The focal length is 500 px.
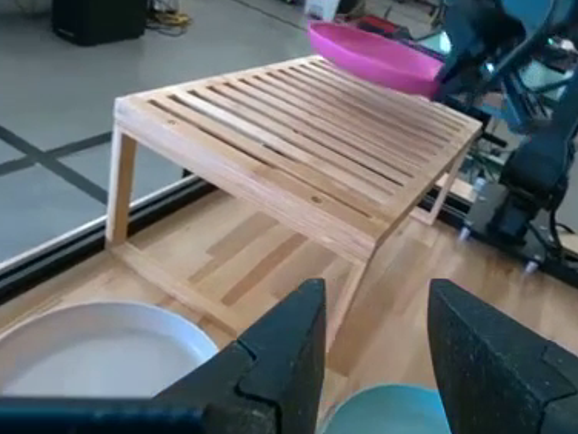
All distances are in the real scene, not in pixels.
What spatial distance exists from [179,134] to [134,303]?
154mm

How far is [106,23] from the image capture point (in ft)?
11.085

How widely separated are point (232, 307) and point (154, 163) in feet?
5.588

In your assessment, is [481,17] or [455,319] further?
[481,17]

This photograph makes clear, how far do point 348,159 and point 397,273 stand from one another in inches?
8.72

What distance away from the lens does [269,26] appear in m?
4.811

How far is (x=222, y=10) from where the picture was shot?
4.833 metres

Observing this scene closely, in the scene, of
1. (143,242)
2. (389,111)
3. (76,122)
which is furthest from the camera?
(76,122)

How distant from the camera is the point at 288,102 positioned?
0.533 m

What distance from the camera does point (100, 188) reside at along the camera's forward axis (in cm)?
209.3

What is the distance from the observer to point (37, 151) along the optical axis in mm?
2193

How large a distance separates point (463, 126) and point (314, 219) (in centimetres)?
34.4

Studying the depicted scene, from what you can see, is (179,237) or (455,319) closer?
(455,319)

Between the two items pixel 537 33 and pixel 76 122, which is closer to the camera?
pixel 537 33

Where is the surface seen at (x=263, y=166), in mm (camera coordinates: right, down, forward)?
(-19, -40, 401)

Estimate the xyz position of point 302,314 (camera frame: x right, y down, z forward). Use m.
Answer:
(0.002, 0.016, 0.084)

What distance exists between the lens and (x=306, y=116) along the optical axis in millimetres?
513

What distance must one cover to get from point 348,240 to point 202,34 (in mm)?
4141

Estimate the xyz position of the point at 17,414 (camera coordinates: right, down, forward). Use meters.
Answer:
(-0.019, 0.014, 0.037)

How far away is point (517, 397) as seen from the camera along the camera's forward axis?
0.209 ft

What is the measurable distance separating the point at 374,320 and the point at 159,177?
1.628 meters

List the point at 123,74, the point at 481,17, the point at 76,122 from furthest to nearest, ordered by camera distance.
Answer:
1. the point at 123,74
2. the point at 76,122
3. the point at 481,17

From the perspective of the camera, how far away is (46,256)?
48.4 centimetres
